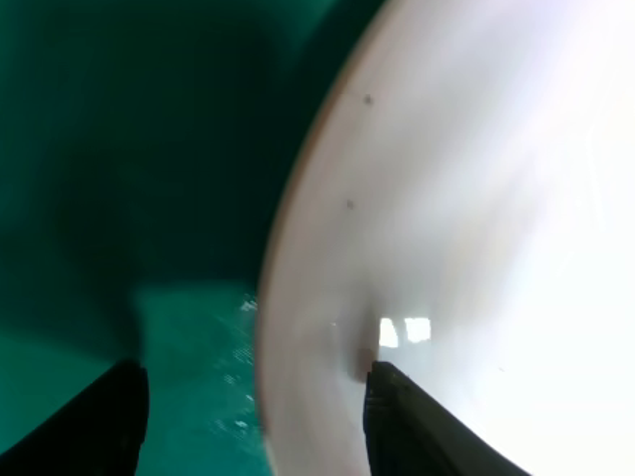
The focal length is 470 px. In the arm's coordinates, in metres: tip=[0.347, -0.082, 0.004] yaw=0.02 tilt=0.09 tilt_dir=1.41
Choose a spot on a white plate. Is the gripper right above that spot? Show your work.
White plate: at (496, 216)
Spot straight below the gripper: (251, 363)
Error right in the image ~ 0.049 m
Error up in the image ~ 0.033 m
Image right, in the arm's axes = (cos(yaw), sin(yaw)) = (cos(0.02), sin(0.02)) = (1.000, 0.020)
Image up, in the arm's axes = (-sin(yaw), cos(yaw)) = (-0.020, 1.000)
Move = error right * image right + error up * image up = 0.049 * (1.000, 0.020) + 0.033 * (-0.020, 1.000) = (0.048, 0.034) m
Goal = tip + move = (0.347, -0.082) + (0.048, 0.034) = (0.395, -0.048) m
Distance to move = sqrt(0.048**2 + 0.034**2) = 0.059 m
Lined up (within 0.02 m)? 0.059 >= 0.02, so no
